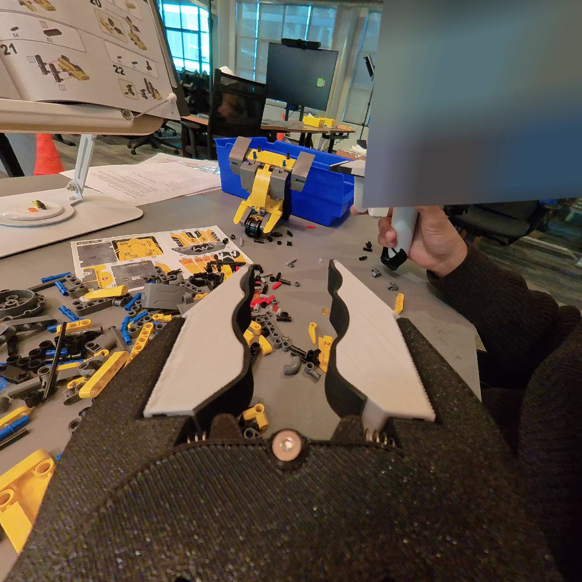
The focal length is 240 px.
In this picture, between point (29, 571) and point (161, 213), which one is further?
point (161, 213)

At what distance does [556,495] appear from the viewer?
0.145 metres

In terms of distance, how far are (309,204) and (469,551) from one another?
0.494m

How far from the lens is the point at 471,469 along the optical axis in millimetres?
52

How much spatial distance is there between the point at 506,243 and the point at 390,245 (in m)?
2.179

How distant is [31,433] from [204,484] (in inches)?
7.22

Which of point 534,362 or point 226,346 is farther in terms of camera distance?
point 534,362

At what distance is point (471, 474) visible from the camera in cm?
5.1

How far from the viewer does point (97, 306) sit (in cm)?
22.8

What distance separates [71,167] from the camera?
2.517m

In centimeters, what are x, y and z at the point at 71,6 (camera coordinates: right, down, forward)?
(-21.9, -28.3, 24.3)

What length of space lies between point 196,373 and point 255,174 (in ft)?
1.182

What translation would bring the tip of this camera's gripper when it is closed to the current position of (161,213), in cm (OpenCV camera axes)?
(-22.2, -11.7, 26.5)

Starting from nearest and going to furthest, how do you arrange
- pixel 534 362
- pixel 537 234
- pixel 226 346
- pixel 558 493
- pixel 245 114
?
1. pixel 226 346
2. pixel 558 493
3. pixel 534 362
4. pixel 245 114
5. pixel 537 234

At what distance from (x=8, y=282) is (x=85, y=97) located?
0.205m

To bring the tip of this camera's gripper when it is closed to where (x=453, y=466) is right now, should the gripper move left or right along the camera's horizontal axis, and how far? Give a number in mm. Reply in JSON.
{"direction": "right", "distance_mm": 35}

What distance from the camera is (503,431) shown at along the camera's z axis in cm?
19.7

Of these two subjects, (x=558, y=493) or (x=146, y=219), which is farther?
(x=146, y=219)

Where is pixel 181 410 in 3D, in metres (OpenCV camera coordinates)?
(-0.028, 0.031, 0.062)

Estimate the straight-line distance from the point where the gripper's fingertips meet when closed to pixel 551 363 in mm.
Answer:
234

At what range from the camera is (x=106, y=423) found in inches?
2.34

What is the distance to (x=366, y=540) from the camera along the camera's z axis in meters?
0.040

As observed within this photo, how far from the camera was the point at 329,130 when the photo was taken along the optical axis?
362.3 centimetres

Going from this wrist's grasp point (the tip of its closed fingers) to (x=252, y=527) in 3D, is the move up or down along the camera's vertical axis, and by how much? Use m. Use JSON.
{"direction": "down", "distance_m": 0.054}

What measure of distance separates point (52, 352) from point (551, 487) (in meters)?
0.348

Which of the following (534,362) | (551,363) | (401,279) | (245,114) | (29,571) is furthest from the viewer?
(245,114)

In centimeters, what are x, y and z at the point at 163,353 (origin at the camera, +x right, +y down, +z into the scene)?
(-4.1, 2.0, 7.8)
